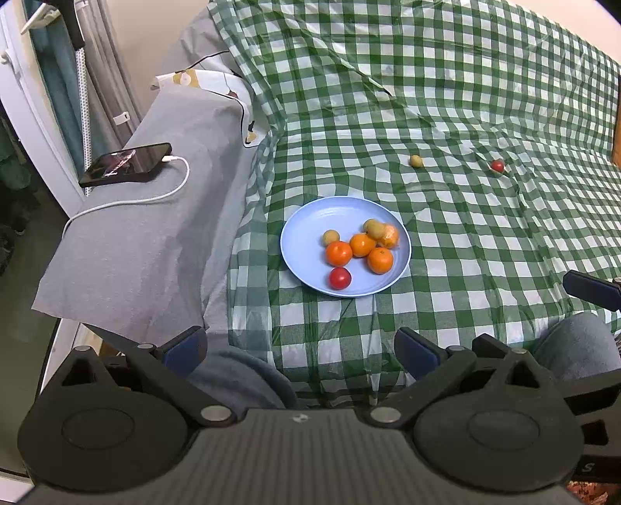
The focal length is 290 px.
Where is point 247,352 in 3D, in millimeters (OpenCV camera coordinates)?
(-70, 118, 349)

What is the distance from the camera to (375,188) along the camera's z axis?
53.6 centimetres

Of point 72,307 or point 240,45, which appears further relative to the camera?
point 240,45

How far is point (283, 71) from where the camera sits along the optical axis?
61.0 centimetres

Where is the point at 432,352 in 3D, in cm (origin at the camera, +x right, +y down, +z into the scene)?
(5.1, 3.7, 10.1)

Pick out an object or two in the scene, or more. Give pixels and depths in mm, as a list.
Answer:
- loose yellow fruit (415, 160): 559 mm
- phone (126, 164): 349 mm
- loose red tomato (497, 166): 536 mm
- light blue plate (307, 229): 463 mm

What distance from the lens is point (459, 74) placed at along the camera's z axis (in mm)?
583

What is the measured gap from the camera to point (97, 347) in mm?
824

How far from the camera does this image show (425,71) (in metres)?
0.595

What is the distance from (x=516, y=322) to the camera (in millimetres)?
340

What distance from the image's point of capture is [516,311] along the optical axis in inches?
13.74

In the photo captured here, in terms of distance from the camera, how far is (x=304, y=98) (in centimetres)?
65.7

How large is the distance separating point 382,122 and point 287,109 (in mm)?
243

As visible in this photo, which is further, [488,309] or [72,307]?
[488,309]

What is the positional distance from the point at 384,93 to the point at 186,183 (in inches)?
21.12

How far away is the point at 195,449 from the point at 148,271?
286 millimetres

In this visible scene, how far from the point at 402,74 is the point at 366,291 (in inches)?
23.34

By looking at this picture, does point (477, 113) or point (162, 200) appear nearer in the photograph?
point (162, 200)
